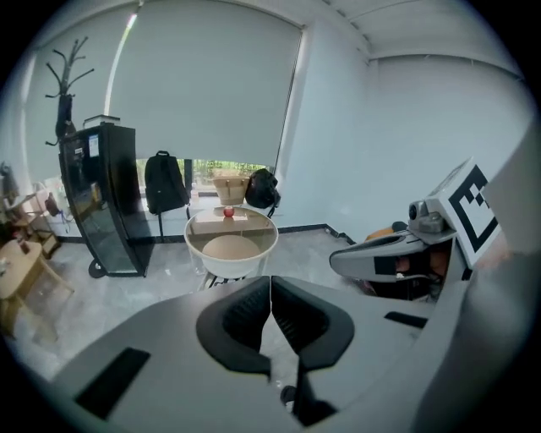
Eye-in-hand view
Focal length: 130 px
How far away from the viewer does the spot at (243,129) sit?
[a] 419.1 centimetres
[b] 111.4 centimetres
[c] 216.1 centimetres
b
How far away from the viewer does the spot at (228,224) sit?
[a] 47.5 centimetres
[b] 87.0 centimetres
b
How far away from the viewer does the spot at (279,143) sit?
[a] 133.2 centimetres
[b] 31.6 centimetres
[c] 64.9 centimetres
a
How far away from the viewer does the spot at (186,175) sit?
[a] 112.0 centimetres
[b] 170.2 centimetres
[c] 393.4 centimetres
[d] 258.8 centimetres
a
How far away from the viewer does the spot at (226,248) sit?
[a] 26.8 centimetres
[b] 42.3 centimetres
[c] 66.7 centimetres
c
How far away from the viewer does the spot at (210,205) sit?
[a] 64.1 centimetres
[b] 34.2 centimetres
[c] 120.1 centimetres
c
